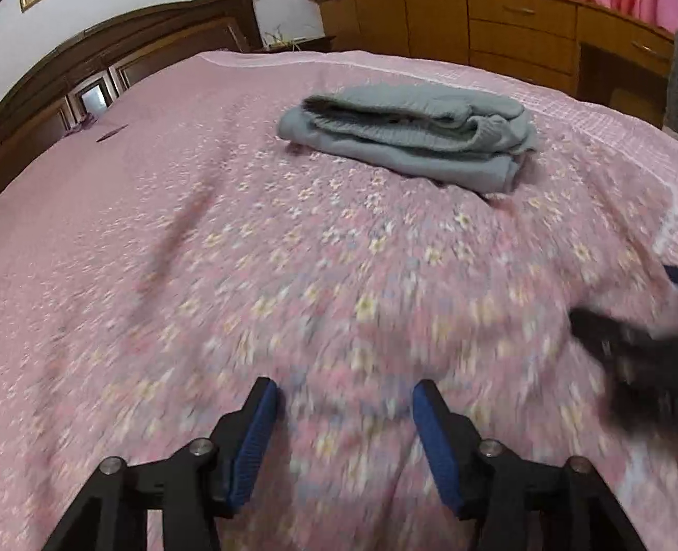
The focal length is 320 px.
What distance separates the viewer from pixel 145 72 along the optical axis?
137.0 cm

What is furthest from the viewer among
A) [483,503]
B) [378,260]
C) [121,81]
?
[121,81]

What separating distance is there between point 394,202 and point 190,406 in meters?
0.214

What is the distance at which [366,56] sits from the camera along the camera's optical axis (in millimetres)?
763

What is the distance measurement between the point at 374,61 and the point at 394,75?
18.8cm

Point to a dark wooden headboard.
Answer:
[112,57]

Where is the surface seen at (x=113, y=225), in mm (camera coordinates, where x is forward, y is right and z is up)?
(335, -282, 70)

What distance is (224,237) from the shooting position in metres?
0.269

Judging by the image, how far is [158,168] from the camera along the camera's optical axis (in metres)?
0.422

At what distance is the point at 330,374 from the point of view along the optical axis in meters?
0.164

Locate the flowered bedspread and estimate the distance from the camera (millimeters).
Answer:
(303,271), 226 millimeters

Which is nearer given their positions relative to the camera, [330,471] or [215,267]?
[330,471]

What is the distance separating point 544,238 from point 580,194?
95 mm

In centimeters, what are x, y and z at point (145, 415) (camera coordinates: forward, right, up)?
(16.4, -12.3, -8.5)

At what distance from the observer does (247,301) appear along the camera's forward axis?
0.705 ft

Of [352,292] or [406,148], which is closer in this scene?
[352,292]

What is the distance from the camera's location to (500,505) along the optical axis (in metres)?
0.054

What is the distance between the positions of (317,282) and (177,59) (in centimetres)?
204.7

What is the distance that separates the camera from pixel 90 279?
0.885ft
